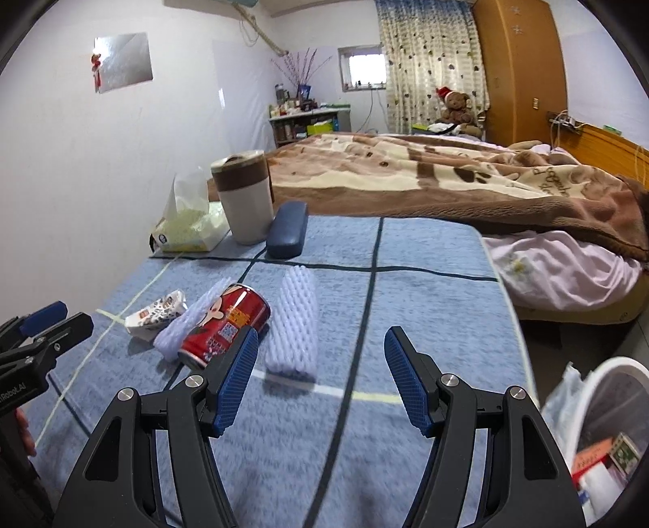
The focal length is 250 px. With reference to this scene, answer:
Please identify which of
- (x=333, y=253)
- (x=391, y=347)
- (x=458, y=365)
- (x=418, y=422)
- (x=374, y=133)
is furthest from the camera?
(x=374, y=133)

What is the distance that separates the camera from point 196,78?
1.200 meters

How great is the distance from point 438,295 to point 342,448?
0.174 meters

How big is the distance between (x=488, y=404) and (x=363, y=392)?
0.400 ft

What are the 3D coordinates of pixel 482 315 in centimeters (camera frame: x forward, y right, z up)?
(20.5, 16.2, -4.6)

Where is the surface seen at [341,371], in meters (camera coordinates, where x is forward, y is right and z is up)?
(0.190, 0.019, -0.083)

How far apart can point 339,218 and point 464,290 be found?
236 mm

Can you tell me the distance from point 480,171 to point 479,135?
1.687 metres

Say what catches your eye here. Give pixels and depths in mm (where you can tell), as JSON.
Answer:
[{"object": "can", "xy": [225, 327], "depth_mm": 187}, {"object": "white bin", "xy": [600, 431]}]

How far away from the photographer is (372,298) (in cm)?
25.3

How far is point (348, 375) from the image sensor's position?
18.7 centimetres

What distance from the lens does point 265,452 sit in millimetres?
140

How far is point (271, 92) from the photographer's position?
2.053m

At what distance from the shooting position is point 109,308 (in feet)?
0.955

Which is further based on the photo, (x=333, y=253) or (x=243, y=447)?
(x=333, y=253)

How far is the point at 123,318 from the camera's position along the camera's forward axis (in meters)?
0.269

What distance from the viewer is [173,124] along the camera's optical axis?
3.845 ft

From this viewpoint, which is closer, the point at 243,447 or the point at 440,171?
the point at 243,447
